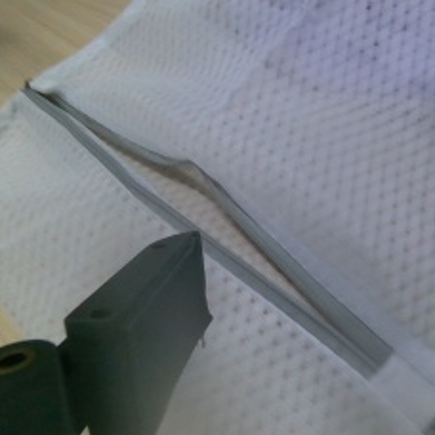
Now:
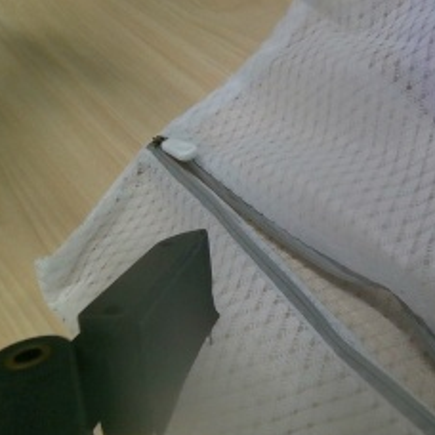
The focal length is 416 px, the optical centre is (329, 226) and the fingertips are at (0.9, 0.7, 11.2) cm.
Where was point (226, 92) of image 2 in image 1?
[92, 48]
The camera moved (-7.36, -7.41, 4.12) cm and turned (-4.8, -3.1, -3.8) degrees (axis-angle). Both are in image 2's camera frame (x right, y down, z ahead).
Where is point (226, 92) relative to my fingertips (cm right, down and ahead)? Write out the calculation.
Same point in image 1: (92, 48)
Lens distortion: small
Without the rotation = (92, 48) rotated by (4.8, 3.1, 3.8) degrees = (125, -4)
Shift in x = 125 - 226 = -101 px
Pixels from centre = 125 - 329 = -204 px
Depth = (focal length · move right - pixels from centre · move ahead) / shift = (416 · (-7.36) - (-204) · 4.12) / (-101) = (-3061.76 - (-840.48)) / (-101) = -2221.28 / (-101) = 22.0 cm
Right of the camera = (x - centre x) · depth / focal length = (226 - 329) · 22.0 / 416 = -5.4 cm
Down from the camera = (y - centre y) · depth / focal length = (92 - 226) · 22.0 / 416 = -7.1 cm
From the fingertips = (right, down, depth) - fingertips = (-5.4, -7.1, 22.0) - (0.9, 0.7, 11.2) = (-6.3, -7.8, 10.8) cm
Between the fingers? no
